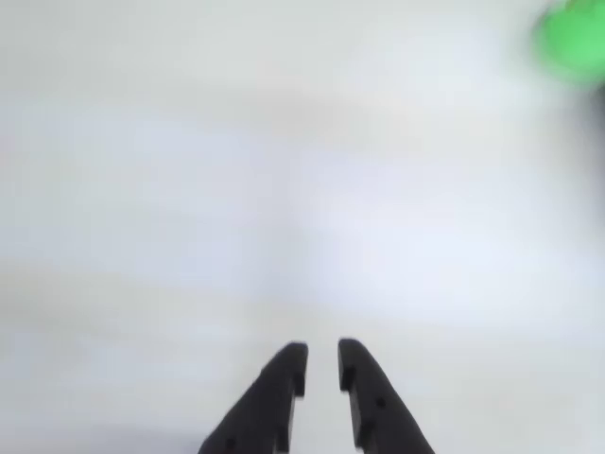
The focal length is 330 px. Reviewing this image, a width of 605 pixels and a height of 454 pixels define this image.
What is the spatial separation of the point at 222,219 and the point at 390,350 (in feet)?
0.452

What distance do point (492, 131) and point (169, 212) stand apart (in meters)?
0.227

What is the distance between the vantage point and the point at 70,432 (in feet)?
0.622

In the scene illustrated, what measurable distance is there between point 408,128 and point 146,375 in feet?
0.770

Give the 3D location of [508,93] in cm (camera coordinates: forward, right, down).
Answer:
(22.3, 15.8, -10.5)

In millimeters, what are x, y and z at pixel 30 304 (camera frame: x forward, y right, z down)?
(199, -148, 34)

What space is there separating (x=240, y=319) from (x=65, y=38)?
22.7cm

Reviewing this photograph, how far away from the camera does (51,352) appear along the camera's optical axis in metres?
0.195

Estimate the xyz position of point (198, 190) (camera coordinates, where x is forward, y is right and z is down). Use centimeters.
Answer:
(21.7, -5.2, -3.8)

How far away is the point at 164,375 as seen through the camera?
0.657 feet

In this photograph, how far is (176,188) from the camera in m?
0.216

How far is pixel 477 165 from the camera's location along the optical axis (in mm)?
226

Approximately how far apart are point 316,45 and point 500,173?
15.5 centimetres

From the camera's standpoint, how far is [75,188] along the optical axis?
21.2 cm

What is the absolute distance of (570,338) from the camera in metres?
0.214

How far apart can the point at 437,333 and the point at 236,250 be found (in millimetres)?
141

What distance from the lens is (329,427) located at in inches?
7.82

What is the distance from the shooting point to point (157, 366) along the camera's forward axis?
0.201 metres
